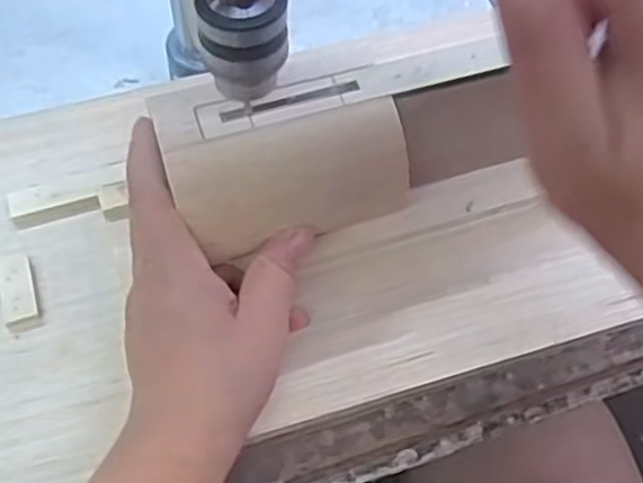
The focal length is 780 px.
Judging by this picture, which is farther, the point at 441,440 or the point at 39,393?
the point at 441,440

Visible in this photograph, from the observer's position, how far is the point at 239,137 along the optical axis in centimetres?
31.6

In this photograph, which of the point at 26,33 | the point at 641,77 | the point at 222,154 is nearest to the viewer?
the point at 641,77

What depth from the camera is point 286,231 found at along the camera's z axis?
0.330 metres

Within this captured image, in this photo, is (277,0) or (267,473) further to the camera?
(267,473)

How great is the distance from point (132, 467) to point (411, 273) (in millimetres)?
165

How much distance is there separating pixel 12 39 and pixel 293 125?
269 millimetres

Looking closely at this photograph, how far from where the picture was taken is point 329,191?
332 millimetres

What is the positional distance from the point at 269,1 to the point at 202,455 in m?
0.166

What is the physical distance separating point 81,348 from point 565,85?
25.0cm

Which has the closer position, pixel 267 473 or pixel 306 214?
pixel 306 214

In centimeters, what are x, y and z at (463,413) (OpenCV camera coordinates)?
(7.2, 8.7, 40.2)

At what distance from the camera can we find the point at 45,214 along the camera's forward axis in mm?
387

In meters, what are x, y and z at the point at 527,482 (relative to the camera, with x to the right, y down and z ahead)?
(0.129, 0.151, 0.500)

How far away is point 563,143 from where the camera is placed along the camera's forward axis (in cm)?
20.6

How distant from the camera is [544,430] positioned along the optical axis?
1.651 ft

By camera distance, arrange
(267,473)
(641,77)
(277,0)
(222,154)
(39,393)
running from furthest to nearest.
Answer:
1. (267,473)
2. (39,393)
3. (222,154)
4. (277,0)
5. (641,77)

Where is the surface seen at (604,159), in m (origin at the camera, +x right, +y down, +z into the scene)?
(0.073, -0.021, 0.205)

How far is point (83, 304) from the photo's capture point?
36.7cm

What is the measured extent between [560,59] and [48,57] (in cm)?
38.1

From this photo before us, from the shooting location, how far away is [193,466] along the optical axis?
28.5 centimetres

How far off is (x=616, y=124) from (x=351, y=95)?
0.484 ft

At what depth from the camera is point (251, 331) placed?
0.310 meters
